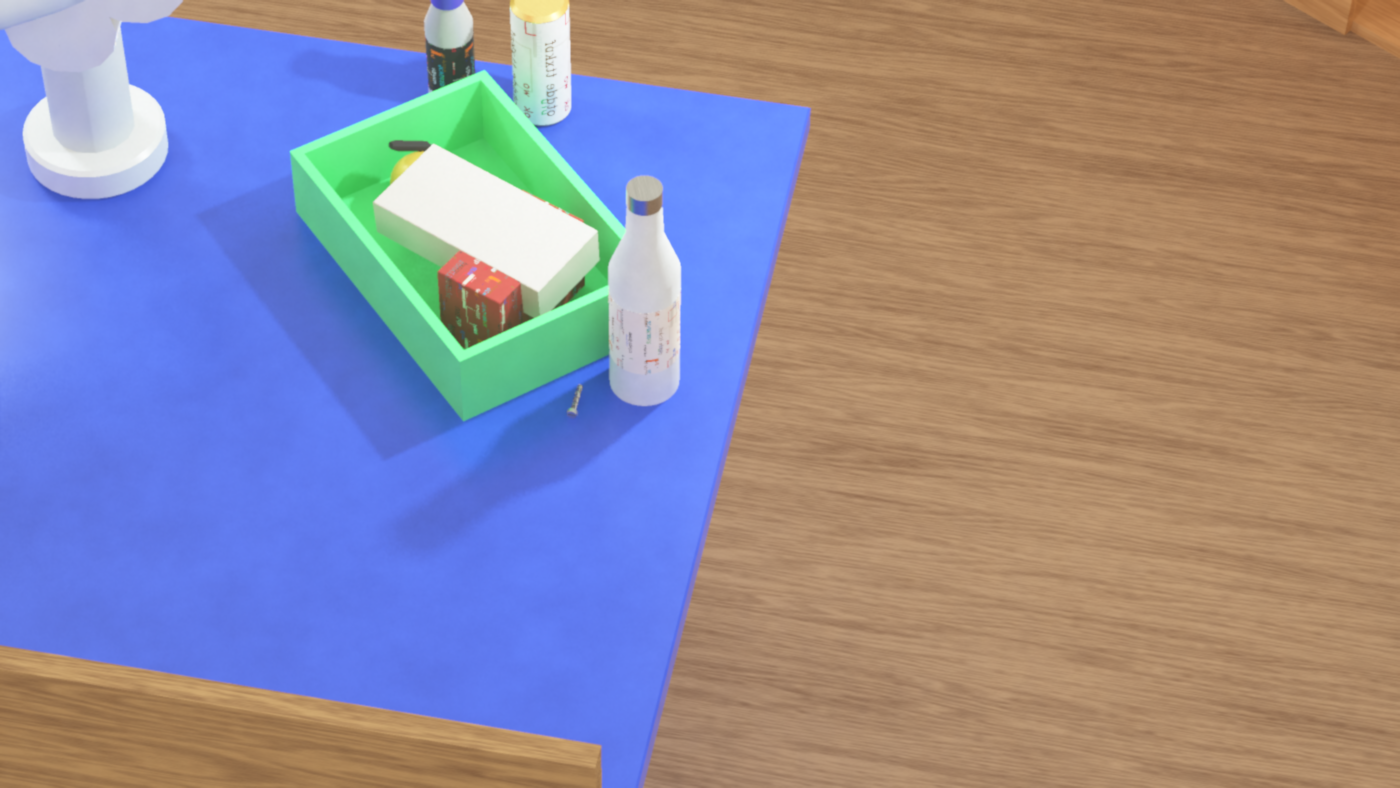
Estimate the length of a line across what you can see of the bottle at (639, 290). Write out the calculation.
Actual span ≈ 5.8 cm
Opposite edges: (609, 290), (679, 290)
Span in the image = 679 - 609 = 70 px
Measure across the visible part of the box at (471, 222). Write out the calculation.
Actual span ≈ 18.8 cm
Opposite edges: (395, 181), (578, 281)
Span in the image = √((578 - 395)² + (281 - 181)²) = 209 px
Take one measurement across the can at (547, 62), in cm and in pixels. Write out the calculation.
Actual span ≈ 5.2 cm
Opposite edges: (512, 63), (569, 62)
Span in the image = √((569 - 512)² + (63 - 62)²) = 57 px
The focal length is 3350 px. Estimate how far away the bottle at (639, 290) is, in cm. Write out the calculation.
Depth = focal length × actual span / span in the image = 3350 × 5.8 / 70 = 277.6 cm
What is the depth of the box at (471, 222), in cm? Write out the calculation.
Depth = focal length × actual span / span in the image = 3350 × 18.8 / 209 = 301.3 cm
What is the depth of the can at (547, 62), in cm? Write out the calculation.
Depth = focal length × actual span / span in the image = 3350 × 5.2 / 57 = 305.6 cm
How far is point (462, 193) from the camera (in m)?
2.916
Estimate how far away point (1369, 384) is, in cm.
379.2
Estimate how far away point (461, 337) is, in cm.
290.1
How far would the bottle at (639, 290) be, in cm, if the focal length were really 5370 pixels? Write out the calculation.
Depth = focal length × actual span / span in the image = 5370 × 5.8 / 70 = 444.9 cm
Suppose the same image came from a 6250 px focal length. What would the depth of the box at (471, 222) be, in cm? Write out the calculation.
Depth = focal length × actual span / span in the image = 6250 × 18.8 / 209 = 562.2 cm
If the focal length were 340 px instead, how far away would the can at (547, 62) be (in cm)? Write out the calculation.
Depth = focal length × actual span / span in the image = 340 × 5.2 / 57 = 31.0 cm
